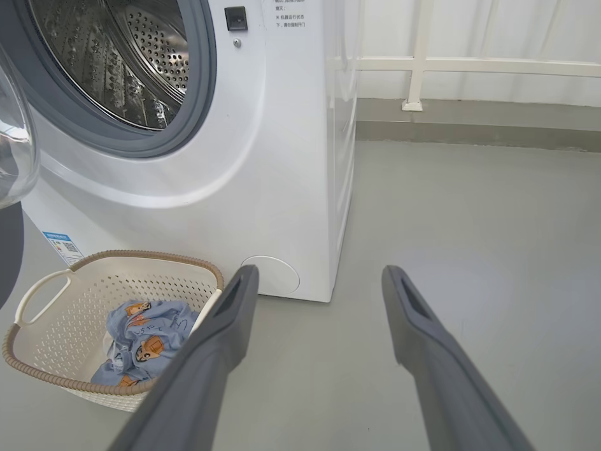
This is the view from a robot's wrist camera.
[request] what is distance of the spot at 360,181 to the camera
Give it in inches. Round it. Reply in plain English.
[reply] The spot at 360,181 has a depth from the camera of 35 in.
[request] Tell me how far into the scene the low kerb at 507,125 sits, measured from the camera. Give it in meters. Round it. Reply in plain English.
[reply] Measured from the camera, the low kerb at 507,125 is 0.93 m away.
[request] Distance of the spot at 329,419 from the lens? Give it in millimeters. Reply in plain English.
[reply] The distance between the lens and the spot at 329,419 is 436 mm.
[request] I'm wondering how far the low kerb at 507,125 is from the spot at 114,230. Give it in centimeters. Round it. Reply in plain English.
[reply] distance from the spot at 114,230 to the low kerb at 507,125 is roughly 108 cm
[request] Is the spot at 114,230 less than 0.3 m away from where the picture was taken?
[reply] nope
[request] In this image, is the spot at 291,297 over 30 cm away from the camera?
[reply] yep
